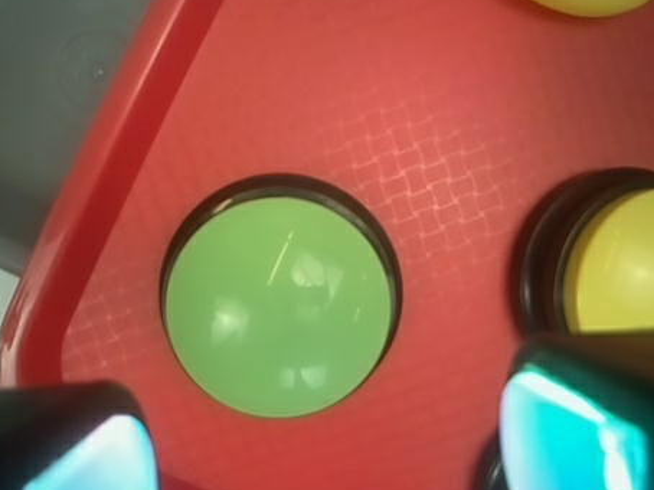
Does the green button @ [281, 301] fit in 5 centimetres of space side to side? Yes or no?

No.

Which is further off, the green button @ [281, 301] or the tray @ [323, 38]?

The tray.

